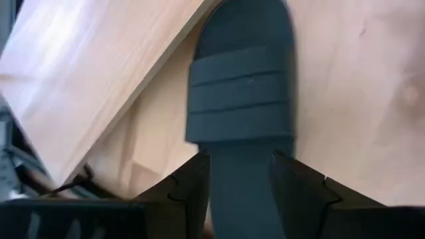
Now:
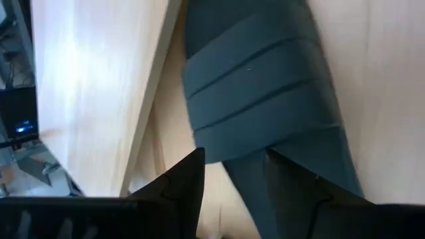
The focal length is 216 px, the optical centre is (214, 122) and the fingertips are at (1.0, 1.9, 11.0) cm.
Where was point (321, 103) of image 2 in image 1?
[286, 118]
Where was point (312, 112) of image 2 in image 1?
[278, 123]
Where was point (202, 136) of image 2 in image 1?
[194, 119]
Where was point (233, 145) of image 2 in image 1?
[216, 132]
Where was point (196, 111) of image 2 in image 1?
[195, 99]
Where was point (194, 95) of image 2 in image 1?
[196, 87]
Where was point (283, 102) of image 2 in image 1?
[263, 112]
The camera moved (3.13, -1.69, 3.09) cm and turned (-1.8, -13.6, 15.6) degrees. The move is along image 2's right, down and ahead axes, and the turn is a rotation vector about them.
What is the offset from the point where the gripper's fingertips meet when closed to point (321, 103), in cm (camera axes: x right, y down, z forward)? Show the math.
Match in image 1: (286, 118)
Lens distortion: small
Corrected for the turn = (286, 118) rotated by (1.8, 13.6, -15.6) degrees = (343, 81)
Disparity in x = 343 - 321 = 22 px
Pixels from centre = 343 - 214 = 129 px
Depth = (focal length * move right - pixels from centre * move ahead) / disparity = (216 * 3.13 - 129 * 3.09) / 22 = (676.08 - 398.61) / 22 = 277.47 / 22 = 12.6 cm
Right of the camera = (x - centre x) * depth / focal length = (321 - 214) * 12.6 / 216 = 6.2 cm
Down from the camera = (y - centre y) * depth / focal length = (103 - 122) * 12.6 / 216 = -1.1 cm
Offset = (right, down, depth) - fingertips = (6.2, -1.1, 12.6) - (1.0, 1.9, 11.0) = (5.2, -3.0, 1.6) cm
Between the fingers? no
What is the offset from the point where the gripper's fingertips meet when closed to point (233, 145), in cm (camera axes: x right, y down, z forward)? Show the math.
Match in image 1: (216, 132)
Lens distortion: small
Corrected for the turn = (216, 132) rotated by (1.8, 13.6, -15.6) degrees = (270, 117)
Disparity in x = 270 - 233 = 37 px
Pixels from centre = 270 - 214 = 56 px
Depth = (focal length * move right - pixels from centre * move ahead) / disparity = (216 * 3.13 - 56 * 3.09) / 37 = (676.08 - 173.04) / 37 = 503.04 / 37 = 13.6 cm
Right of the camera = (x - centre x) * depth / focal length = (233 - 214) * 13.6 / 216 = 1.2 cm
Down from the camera = (y - centre y) * depth / focal length = (145 - 122) * 13.6 / 216 = 1.4 cm
Offset = (right, down, depth) - fingertips = (1.2, 1.4, 13.6) - (1.0, 1.9, 11.0) = (0.2, -0.5, 2.6) cm
Between the fingers? no
